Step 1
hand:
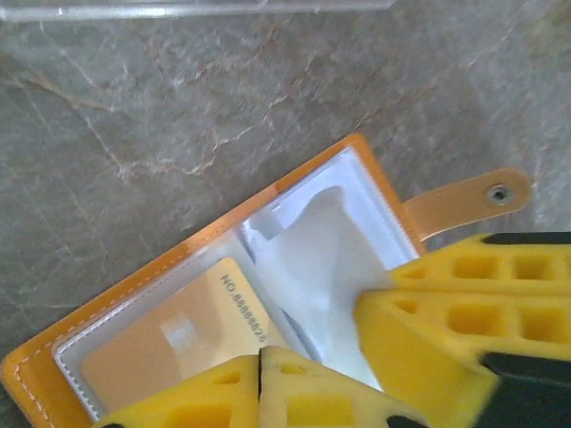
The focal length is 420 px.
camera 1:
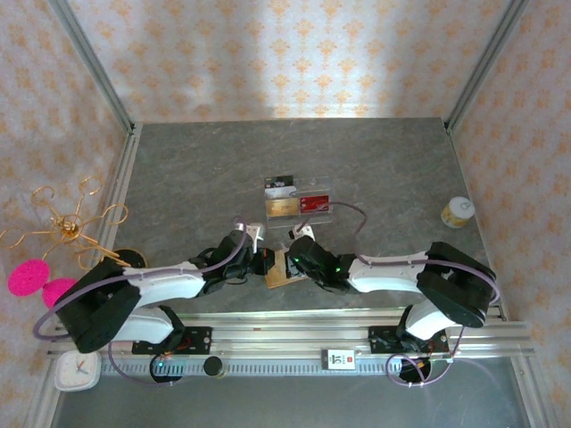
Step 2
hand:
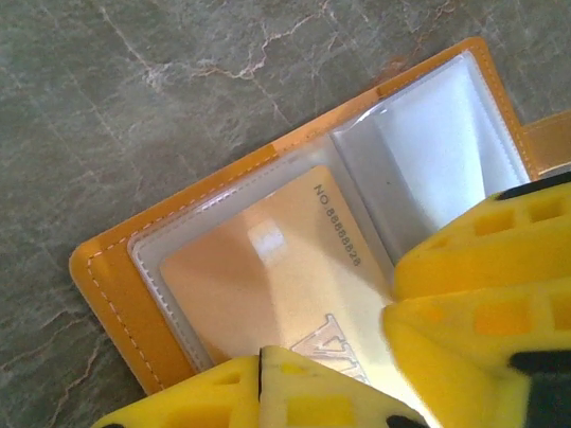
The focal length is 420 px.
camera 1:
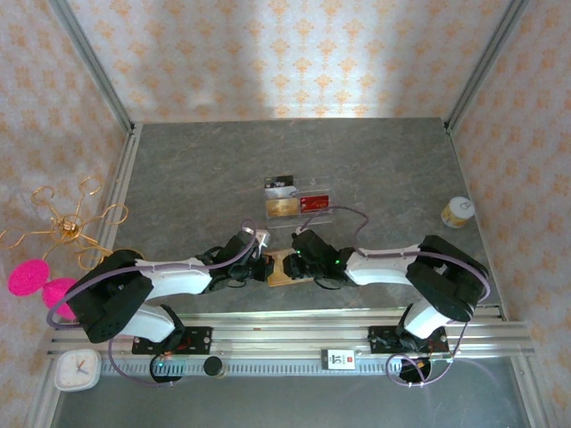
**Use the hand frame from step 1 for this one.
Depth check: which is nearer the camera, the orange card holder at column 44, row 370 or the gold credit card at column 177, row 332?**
The orange card holder.

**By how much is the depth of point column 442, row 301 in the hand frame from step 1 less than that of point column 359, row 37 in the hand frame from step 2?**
3.7 centimetres.

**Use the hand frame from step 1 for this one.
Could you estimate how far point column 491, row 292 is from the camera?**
9.9 centimetres.

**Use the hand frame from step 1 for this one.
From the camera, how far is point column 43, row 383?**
10.1 centimetres.

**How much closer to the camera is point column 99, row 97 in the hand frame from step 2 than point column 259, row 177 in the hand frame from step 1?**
6.4 centimetres.

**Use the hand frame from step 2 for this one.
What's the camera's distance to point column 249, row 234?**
10.2 centimetres.

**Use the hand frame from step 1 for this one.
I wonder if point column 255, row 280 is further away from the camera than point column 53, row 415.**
Yes.

